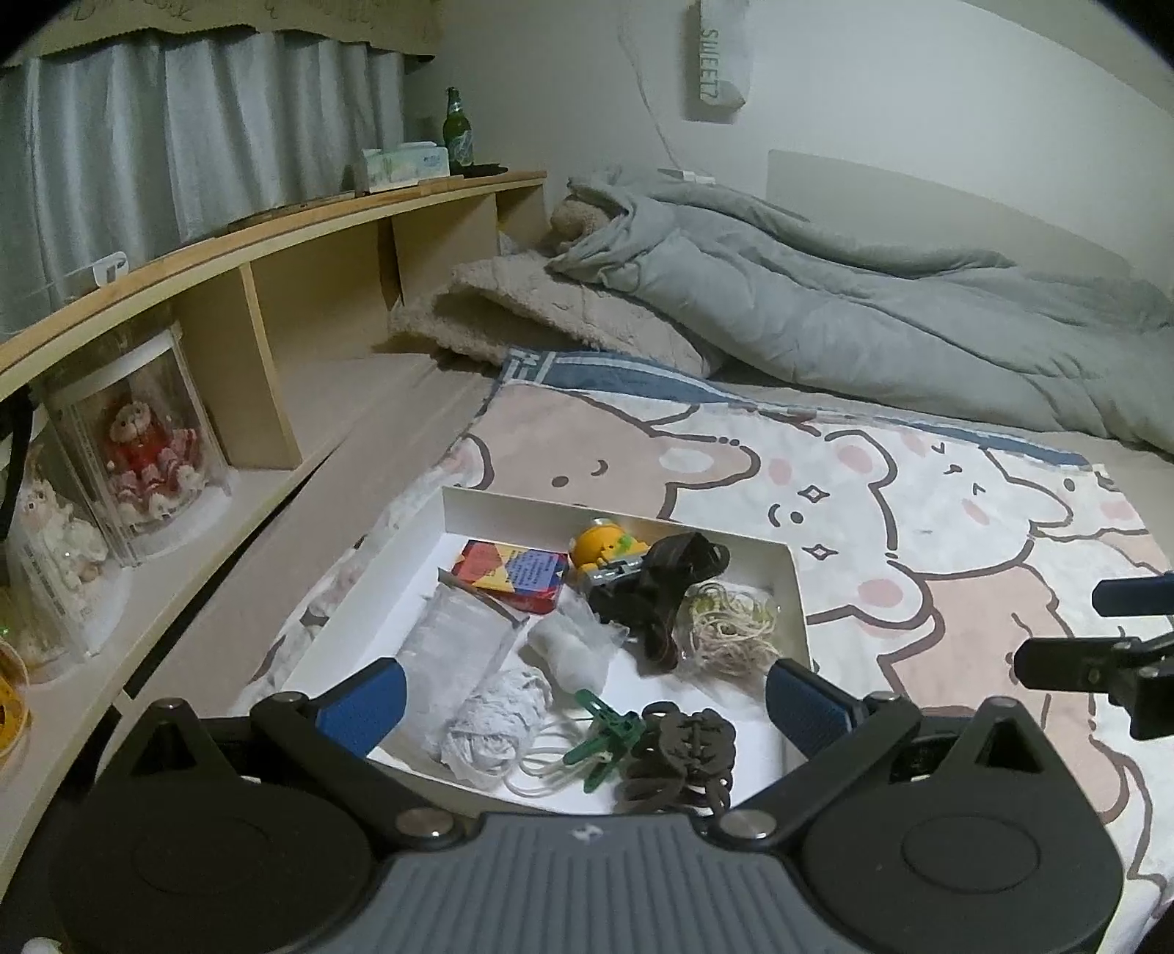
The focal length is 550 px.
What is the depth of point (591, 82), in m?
1.008
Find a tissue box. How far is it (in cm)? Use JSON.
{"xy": [404, 166], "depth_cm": 83.4}
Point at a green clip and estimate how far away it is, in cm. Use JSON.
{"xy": [606, 740], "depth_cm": 30.6}
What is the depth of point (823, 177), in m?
1.039
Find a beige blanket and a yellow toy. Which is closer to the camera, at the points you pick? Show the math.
Beige blanket: pixel (574, 315), depth ≈ 76.4 cm
Yellow toy: pixel (606, 546), depth ≈ 42.4 cm
Compare the depths: 42.4 < 76.4
Answer: yellow toy
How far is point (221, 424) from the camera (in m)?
0.557
